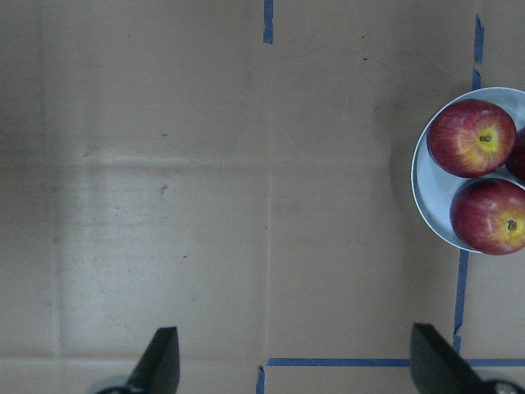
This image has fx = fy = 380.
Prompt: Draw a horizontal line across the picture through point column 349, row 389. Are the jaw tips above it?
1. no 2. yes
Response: 2

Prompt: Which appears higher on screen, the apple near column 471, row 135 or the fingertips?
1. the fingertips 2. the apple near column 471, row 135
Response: 2

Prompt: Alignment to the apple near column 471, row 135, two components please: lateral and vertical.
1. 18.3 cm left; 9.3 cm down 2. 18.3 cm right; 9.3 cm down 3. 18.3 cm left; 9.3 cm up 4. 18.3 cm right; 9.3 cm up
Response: 4

